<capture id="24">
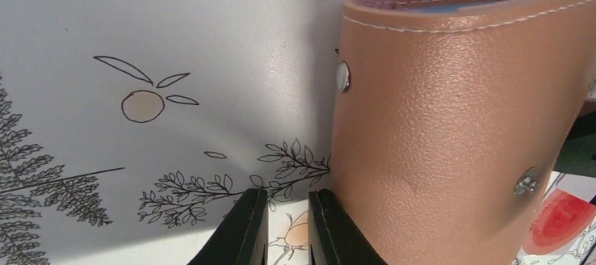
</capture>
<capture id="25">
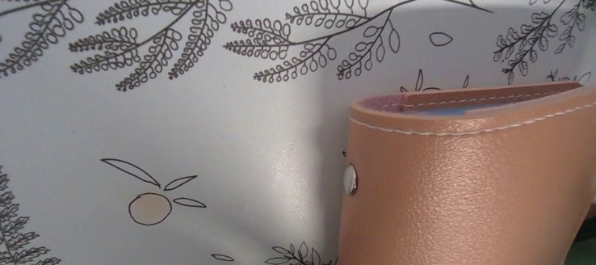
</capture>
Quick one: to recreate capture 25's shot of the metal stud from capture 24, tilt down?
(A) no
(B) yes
A
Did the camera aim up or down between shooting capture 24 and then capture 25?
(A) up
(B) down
A
